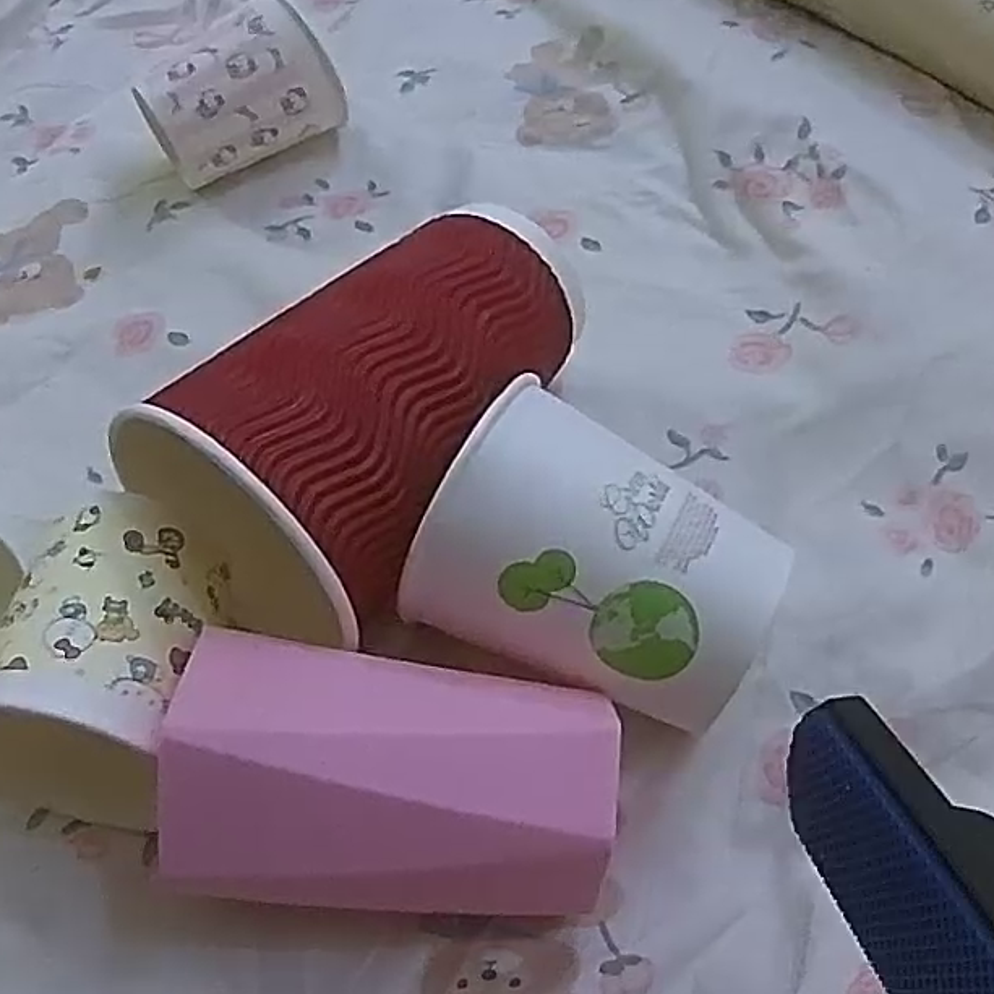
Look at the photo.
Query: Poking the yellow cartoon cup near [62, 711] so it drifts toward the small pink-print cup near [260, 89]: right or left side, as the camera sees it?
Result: Left.
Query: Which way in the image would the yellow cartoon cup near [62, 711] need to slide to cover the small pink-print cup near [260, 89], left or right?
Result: Right.
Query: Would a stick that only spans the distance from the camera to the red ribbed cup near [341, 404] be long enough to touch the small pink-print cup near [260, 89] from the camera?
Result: No.
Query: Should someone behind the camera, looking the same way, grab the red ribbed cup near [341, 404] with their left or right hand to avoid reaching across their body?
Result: Left.
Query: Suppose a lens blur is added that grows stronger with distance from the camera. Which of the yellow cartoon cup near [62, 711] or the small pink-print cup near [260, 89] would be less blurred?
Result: The yellow cartoon cup.
